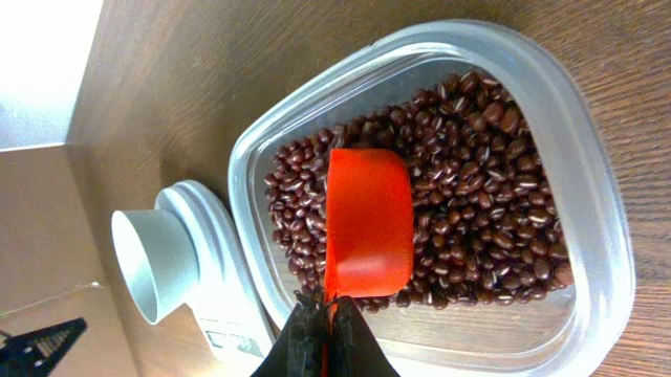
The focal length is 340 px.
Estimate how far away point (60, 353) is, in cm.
43.8
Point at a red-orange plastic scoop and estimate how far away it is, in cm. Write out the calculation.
Position in the image: (369, 197)
Edge pixels: (368, 150), (368, 295)
Apparent size = 295 − 150 = 145 px
Physical size ≈ 5.7 cm
Distance from the camera = focal length × physical size / apparent size = 340 × 5.7 / 145 = 13.4 cm
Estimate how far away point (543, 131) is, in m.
0.078
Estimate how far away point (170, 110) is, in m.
0.404
